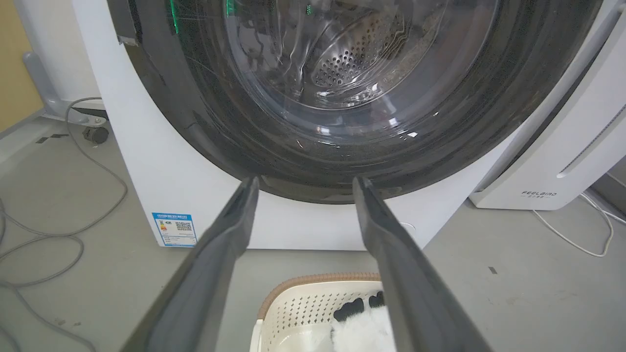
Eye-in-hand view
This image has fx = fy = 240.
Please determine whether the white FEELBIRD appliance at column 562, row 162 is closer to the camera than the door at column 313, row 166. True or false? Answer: False.
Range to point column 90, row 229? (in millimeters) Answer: 534
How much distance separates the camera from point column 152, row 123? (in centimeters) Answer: 31.6
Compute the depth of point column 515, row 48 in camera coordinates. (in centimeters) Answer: 26.1
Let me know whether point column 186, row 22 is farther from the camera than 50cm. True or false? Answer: False.
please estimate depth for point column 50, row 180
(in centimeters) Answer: 61.9
